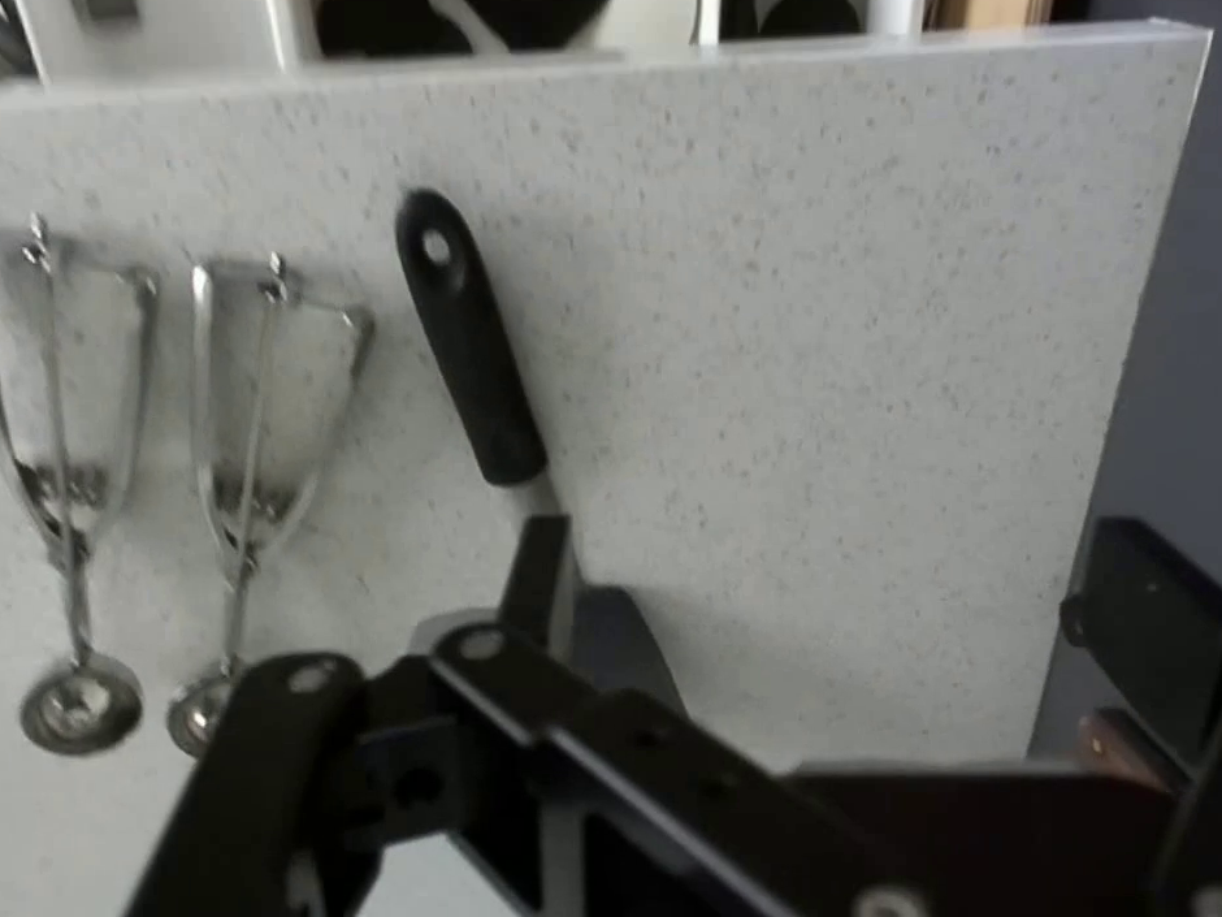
Input: The black handle at [442, 262]: how long?
Output: around 121 mm
Input: For my lab report, what is the width of the black handle at [442, 262]?
Output: around 27 mm
Input: what is distance of the black handle at [442, 262] to the camera
Output: around 344 mm
